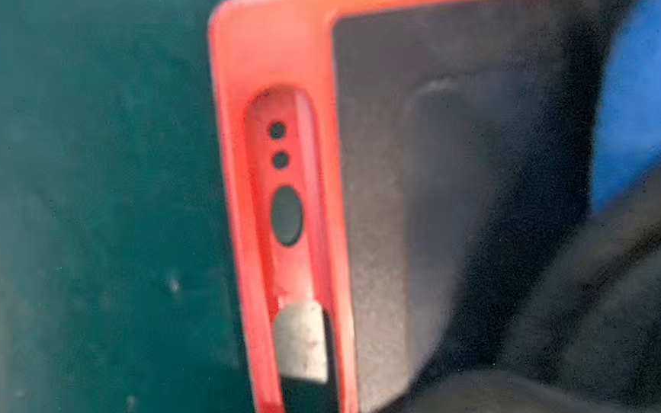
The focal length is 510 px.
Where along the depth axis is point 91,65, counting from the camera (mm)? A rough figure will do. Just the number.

62

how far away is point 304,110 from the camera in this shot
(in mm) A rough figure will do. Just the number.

73

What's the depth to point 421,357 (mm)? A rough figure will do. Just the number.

88

